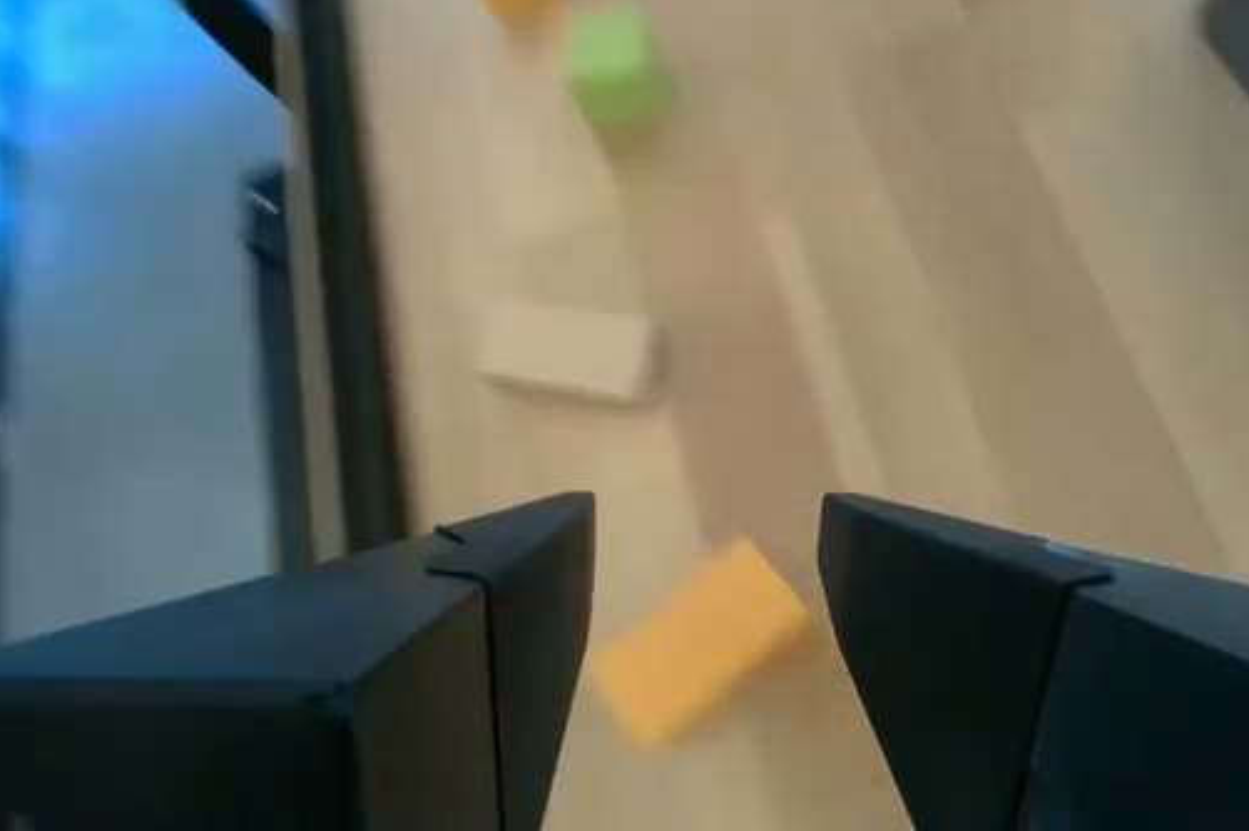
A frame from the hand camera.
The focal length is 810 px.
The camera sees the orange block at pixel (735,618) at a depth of 23.2 cm.
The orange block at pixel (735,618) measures 2.9 cm across.
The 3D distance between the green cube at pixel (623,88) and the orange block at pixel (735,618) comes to 19.6 cm.
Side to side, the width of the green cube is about 3.5 cm.
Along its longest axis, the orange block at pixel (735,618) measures 6.2 cm.
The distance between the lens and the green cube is 30.3 cm.
